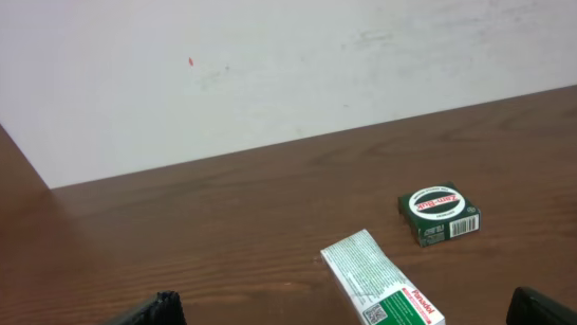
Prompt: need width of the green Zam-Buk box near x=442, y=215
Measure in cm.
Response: Close to 6.5 centimeters.

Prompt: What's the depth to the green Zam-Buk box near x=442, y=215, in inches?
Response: I'd estimate 13.2 inches.

